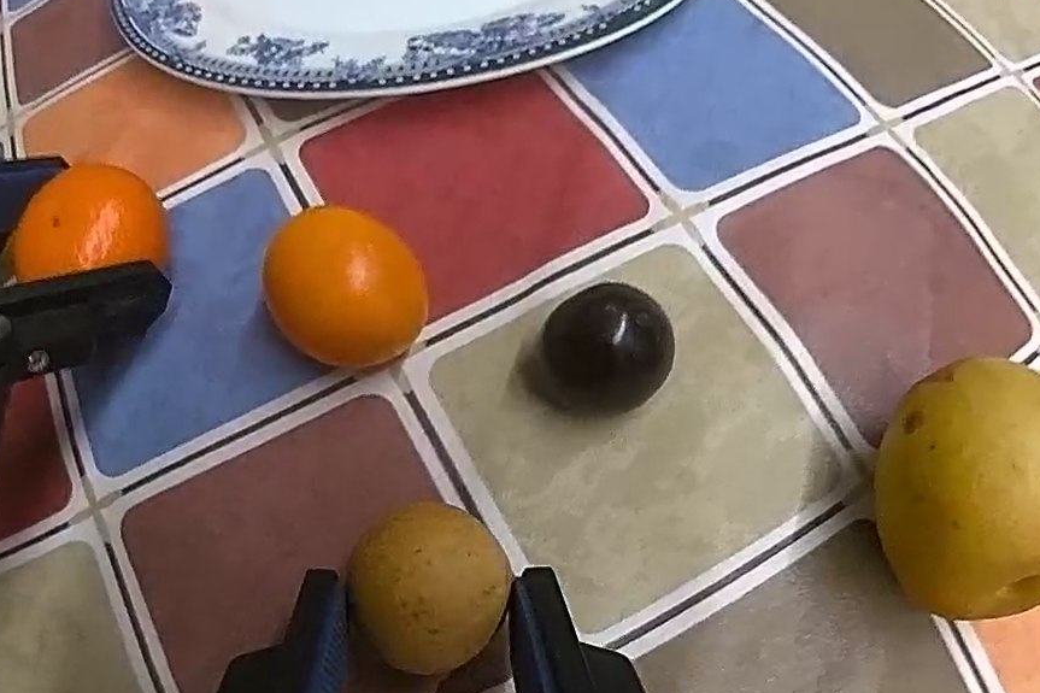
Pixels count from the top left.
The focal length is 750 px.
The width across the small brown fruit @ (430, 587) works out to 0.03 meters.
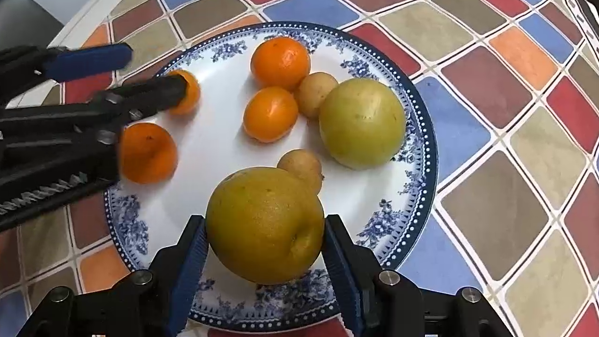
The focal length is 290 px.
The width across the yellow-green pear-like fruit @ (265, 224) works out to 0.05 meters.
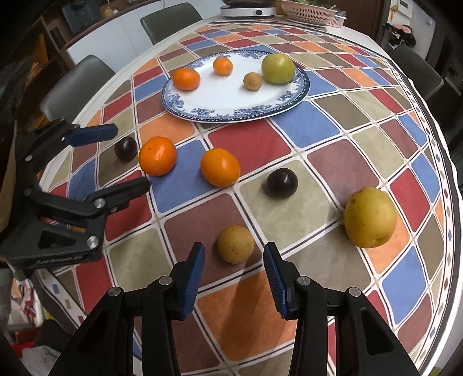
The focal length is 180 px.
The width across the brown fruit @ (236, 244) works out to 0.03 meters.
